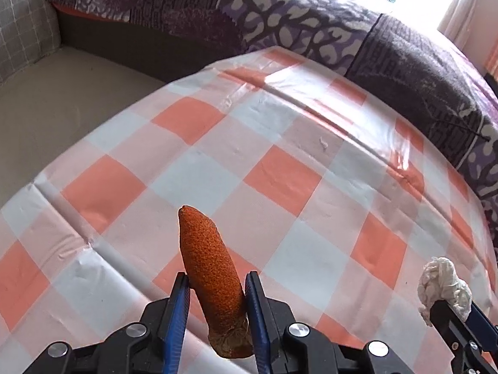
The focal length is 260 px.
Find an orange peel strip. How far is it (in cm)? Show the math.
Position in the image: (208, 263)
Edge pixels: (193, 289), (238, 273)
Size in the image = √((238 - 193)² + (289 - 273)²) = 48 px
True size ≈ 2.0 cm
Depth = focal length × true size / size in the image = 260 × 2.0 / 48 = 10.8 cm
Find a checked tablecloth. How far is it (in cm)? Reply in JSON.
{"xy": [308, 198], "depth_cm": 21.8}
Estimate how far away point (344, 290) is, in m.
0.18
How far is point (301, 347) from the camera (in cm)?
7.0
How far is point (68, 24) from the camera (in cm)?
69.5
